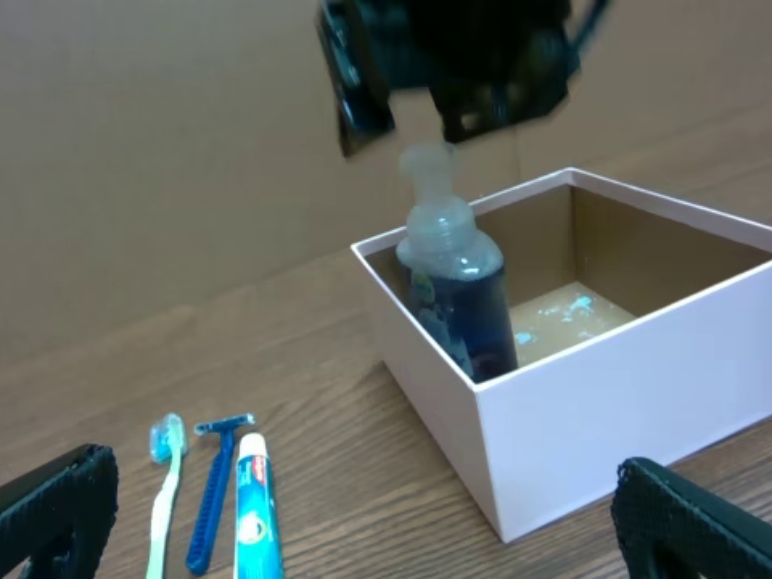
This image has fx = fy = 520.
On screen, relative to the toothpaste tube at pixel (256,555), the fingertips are higher.
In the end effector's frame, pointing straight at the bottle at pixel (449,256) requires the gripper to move down.
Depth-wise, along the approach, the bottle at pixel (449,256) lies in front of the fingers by 20.0 centimetres.
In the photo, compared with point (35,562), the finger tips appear higher.
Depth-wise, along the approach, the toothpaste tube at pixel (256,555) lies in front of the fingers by 11.1 centimetres.
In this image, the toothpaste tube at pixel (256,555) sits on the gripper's left.
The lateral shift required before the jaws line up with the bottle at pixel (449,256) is 4.7 centimetres right.
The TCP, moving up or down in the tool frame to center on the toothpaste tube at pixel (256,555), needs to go 17.0 centimetres down.
